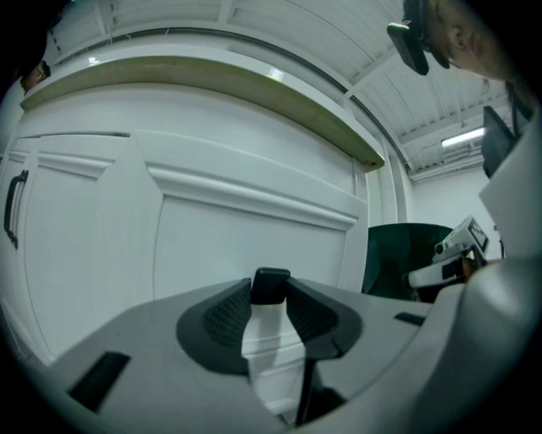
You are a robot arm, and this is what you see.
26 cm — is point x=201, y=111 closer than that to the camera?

yep

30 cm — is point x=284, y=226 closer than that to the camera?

yep

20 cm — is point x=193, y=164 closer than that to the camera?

yep

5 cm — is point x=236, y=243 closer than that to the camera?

nope

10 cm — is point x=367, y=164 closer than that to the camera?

nope

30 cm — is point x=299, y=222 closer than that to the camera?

yep

